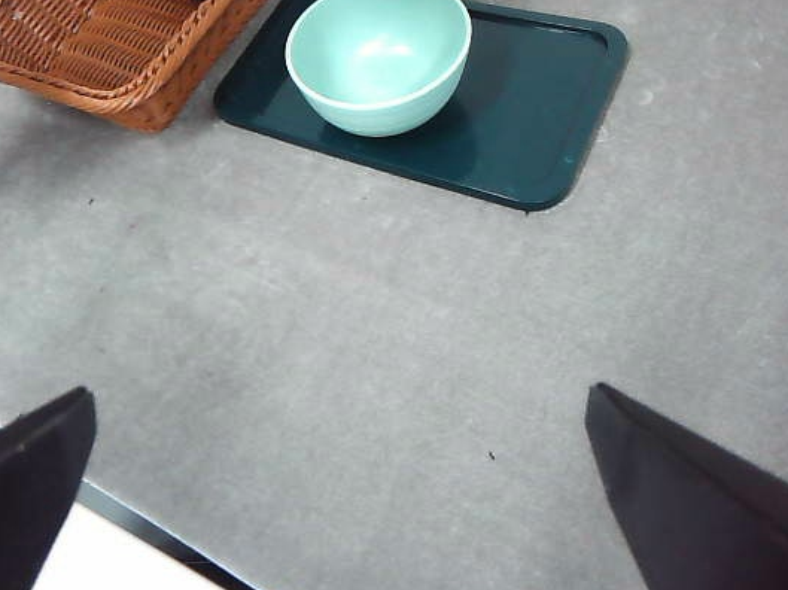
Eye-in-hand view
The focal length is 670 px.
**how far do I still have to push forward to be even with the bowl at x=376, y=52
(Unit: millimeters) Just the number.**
389

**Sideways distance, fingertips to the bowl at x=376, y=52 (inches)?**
1.0 right

